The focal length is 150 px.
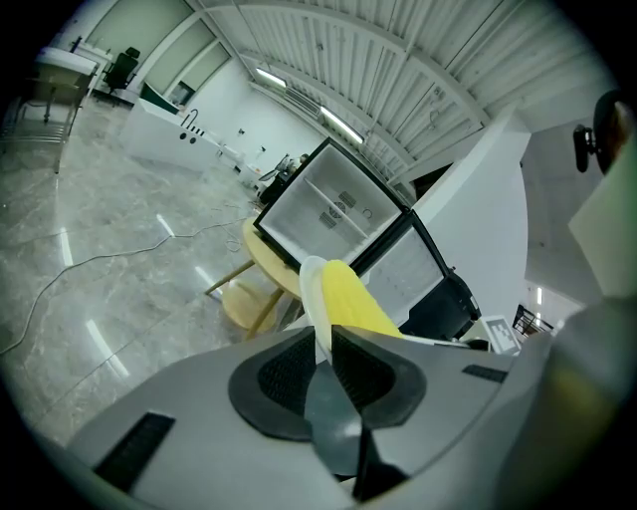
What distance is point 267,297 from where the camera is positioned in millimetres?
973

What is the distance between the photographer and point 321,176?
0.689m

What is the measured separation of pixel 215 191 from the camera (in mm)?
2076

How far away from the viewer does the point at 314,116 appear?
11.116 ft

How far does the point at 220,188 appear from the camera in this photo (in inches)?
90.54

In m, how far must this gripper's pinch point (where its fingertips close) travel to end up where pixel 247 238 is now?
0.520

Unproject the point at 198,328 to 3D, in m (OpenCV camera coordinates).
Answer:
(-0.741, 0.449, 0.713)

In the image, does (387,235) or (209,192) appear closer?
(387,235)

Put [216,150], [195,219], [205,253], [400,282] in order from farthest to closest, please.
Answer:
[216,150]
[195,219]
[205,253]
[400,282]

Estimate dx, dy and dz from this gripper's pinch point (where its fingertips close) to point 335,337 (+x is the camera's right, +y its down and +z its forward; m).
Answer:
(0.003, 0.006, -0.010)

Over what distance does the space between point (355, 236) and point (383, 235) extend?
0.237 m

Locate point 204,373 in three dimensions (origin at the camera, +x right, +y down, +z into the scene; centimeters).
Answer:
(-4.8, 5.0, 4.4)

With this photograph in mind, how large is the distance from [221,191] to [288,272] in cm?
260.6

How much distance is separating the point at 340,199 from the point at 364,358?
744 millimetres

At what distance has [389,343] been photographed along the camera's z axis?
7.3 centimetres

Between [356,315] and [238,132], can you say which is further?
[238,132]

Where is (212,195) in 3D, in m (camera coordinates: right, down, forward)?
(-1.648, -0.899, 1.925)

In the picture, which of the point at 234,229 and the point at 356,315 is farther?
the point at 234,229

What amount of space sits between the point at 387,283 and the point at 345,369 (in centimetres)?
55.2

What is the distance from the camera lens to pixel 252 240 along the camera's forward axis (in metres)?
0.551

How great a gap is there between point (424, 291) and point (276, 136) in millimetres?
5002

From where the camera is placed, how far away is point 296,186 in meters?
0.571

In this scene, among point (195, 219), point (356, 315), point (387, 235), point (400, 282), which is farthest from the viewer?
point (195, 219)

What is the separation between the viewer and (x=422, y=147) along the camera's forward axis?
1.954 metres

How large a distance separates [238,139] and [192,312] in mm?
5051

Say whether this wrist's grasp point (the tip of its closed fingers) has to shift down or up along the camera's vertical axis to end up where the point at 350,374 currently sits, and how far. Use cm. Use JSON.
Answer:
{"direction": "down", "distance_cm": 2.7}

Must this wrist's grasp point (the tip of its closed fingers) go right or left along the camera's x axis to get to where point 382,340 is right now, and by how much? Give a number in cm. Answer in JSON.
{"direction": "right", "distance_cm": 2.9}
